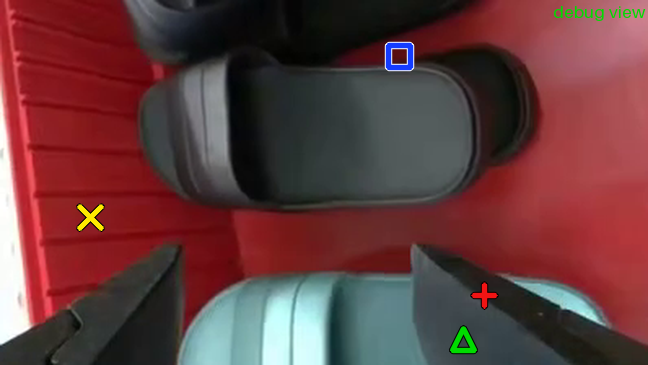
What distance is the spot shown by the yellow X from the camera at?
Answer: 13.6 inches
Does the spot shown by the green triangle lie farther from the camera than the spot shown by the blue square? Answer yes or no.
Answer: No
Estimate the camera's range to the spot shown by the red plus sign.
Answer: 3.3 inches
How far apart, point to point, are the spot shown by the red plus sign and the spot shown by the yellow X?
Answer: 12.6 inches
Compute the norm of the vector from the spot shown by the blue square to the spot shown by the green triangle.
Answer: 13.1 inches
